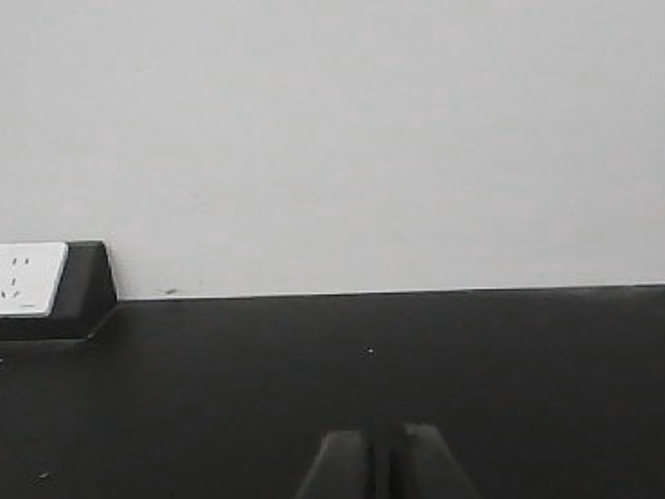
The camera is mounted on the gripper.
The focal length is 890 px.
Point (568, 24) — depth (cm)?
Around 77.6 centimeters.
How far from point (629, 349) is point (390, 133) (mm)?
Around 296 millimeters.
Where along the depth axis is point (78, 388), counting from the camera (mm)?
Around 771 millimeters.
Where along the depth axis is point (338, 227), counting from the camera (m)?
Around 0.886 meters.
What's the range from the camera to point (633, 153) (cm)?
Around 81.8 centimeters.
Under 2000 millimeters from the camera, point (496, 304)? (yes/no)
Yes.
